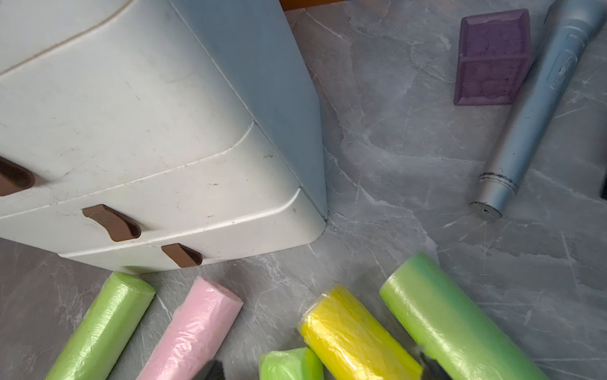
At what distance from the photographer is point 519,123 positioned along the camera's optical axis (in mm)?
243

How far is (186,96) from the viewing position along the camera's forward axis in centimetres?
14.5

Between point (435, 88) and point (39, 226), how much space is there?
15.16 inches

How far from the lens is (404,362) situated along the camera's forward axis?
19.4cm

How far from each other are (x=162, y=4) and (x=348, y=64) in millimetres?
302

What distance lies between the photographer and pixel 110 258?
0.313 m

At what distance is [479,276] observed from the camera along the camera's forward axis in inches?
9.17

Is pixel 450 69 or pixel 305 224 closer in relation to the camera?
pixel 305 224

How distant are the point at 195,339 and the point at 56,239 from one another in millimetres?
145

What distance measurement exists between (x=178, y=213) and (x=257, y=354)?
14.1 centimetres

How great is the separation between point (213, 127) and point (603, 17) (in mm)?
343

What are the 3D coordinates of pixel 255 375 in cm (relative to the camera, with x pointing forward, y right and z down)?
(26.4, -4.3, 15.6)

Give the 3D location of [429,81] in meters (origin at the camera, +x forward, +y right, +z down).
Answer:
(0.333, 0.142, -0.113)

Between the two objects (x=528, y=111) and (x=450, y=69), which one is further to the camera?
(x=450, y=69)

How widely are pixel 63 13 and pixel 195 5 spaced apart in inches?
2.00

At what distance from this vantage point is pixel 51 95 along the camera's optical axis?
137mm

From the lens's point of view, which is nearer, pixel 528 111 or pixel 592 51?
pixel 528 111

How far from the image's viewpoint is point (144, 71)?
131 mm

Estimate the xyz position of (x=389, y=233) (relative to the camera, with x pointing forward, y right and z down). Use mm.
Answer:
(276, 82, 38)

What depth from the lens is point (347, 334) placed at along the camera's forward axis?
209 millimetres

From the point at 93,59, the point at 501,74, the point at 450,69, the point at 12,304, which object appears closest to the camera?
the point at 93,59

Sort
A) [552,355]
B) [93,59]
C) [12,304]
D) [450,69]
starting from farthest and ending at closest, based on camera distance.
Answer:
1. [12,304]
2. [450,69]
3. [552,355]
4. [93,59]

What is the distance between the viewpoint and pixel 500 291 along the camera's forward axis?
223 millimetres
